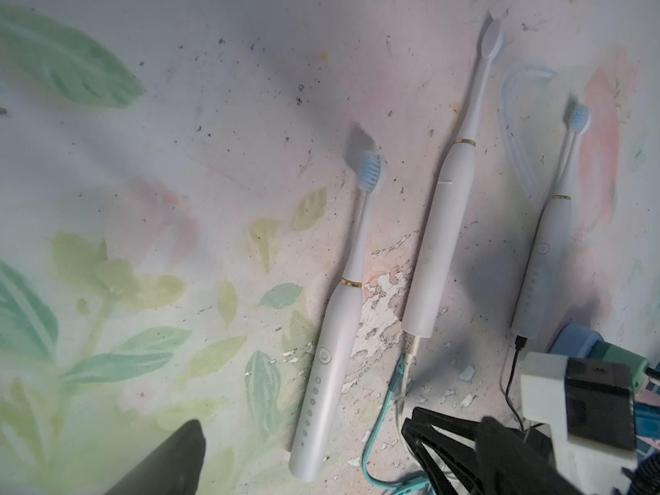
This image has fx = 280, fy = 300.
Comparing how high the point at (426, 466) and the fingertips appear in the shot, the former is lower.
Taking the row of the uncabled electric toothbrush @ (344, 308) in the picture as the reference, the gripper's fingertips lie below it.
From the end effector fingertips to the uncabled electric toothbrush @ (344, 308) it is 9cm.
